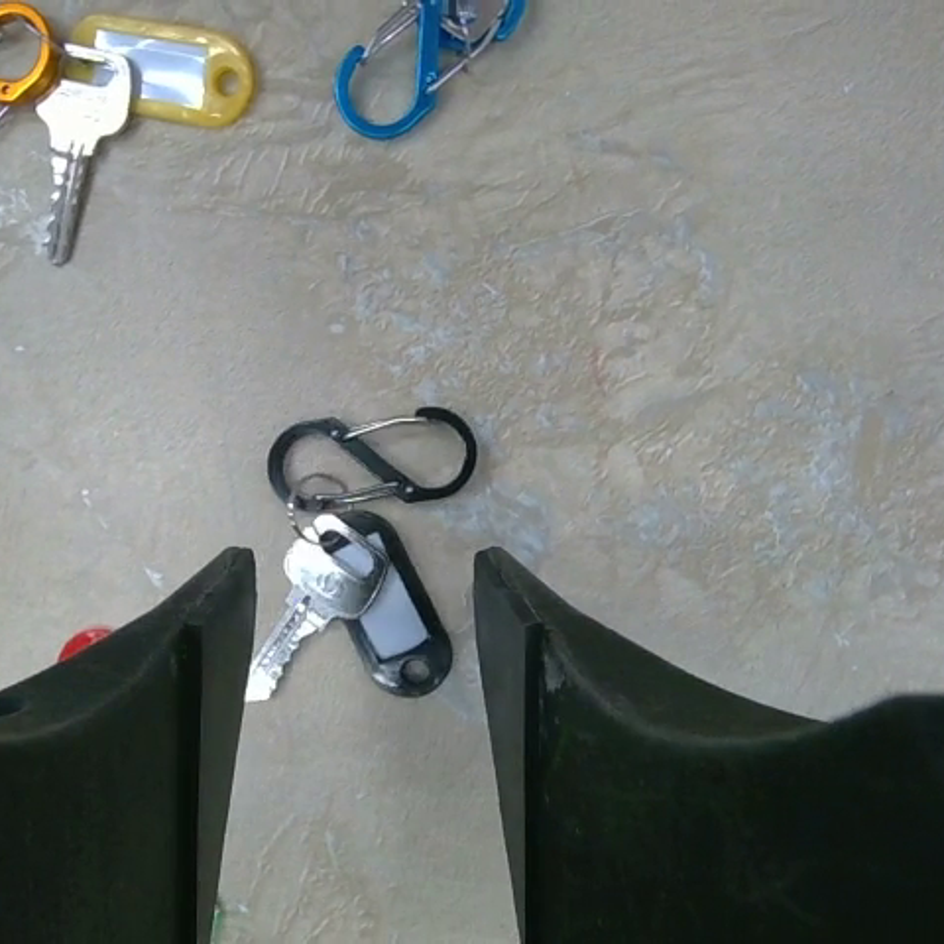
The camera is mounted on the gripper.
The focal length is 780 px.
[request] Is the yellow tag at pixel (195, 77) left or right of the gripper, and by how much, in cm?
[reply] left 4.2 centimeters
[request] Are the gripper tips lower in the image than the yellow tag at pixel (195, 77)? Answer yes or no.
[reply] yes
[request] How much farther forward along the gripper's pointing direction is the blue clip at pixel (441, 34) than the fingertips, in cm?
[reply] 11.5 centimeters
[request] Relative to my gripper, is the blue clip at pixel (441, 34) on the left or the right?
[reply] right
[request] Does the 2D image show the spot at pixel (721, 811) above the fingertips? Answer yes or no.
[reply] no
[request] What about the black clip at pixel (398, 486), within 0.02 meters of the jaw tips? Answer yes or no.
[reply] no
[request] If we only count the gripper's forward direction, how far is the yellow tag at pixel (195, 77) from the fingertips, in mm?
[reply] 115 millimeters
